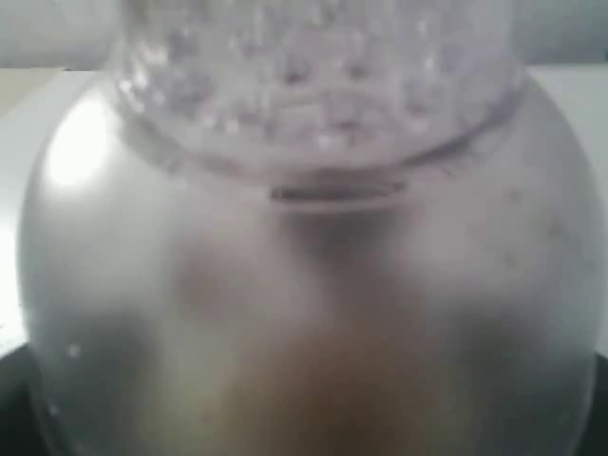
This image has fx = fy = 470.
Operator: Please tell me the depth of pixel (547,76) as seen from the camera. Tell me briefly.
Robot: About 18.8 inches from the camera.
Operator: How far is pixel (547,22) from me, looking through this camera? Tell me briefly.
Robot: About 19.3 inches from the camera.
Operator: Estimate depth: pixel (603,50). Answer in a sentence.
Robot: It's about 19.0 inches away.
